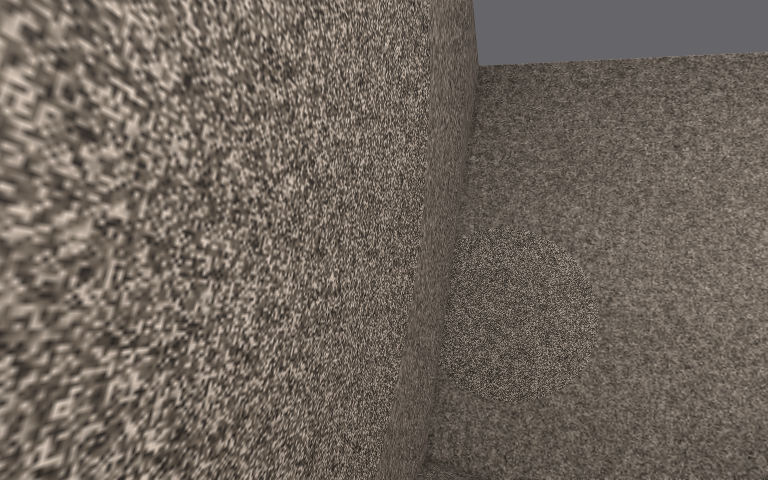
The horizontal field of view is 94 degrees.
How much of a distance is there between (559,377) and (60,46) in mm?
2339

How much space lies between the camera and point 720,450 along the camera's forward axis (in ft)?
5.808

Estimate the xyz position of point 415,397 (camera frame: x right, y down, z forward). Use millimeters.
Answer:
(148, 741, 1702)

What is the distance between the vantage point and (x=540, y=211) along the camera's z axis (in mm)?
2230

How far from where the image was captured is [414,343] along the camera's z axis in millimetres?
1555

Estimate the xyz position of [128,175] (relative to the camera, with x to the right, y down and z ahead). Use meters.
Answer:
(-0.237, -0.060, 0.335)

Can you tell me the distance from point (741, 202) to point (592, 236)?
28.86 inches

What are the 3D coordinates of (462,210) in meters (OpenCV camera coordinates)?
(0.516, -0.194, 2.380)

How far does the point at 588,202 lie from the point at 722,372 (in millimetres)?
1069

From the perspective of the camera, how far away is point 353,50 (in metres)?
0.730

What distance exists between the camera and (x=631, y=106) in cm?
218.1

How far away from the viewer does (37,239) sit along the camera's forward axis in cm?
27.6

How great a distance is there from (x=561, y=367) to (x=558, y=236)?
754mm

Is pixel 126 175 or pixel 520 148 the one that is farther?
pixel 520 148

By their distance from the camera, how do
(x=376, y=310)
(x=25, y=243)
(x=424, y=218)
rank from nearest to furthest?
(x=25, y=243)
(x=376, y=310)
(x=424, y=218)

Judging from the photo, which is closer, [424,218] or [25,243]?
[25,243]

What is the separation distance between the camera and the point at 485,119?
96.32 inches

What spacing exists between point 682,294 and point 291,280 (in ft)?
7.237

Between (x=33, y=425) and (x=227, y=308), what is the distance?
20.9 cm

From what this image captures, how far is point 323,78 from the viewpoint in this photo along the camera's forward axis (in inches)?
24.99

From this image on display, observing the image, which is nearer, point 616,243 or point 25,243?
point 25,243

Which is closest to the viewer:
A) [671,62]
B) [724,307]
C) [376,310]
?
[376,310]

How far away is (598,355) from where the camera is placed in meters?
1.998
